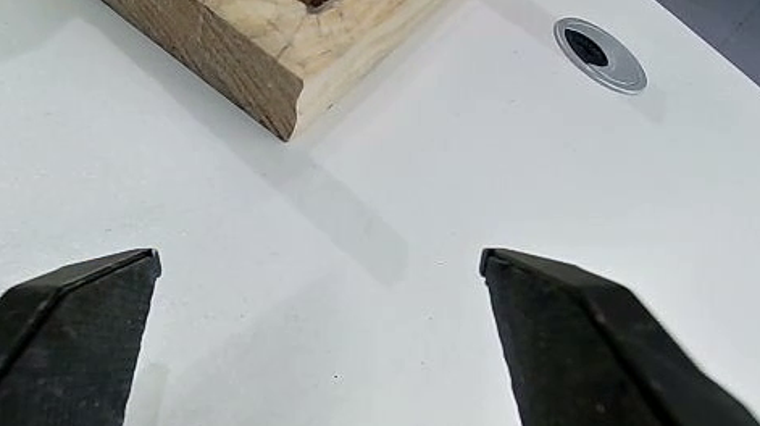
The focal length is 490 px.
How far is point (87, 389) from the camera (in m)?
0.074
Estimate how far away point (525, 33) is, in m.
0.256
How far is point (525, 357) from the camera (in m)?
0.083
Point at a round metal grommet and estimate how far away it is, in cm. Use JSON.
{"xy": [591, 49], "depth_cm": 27.1}
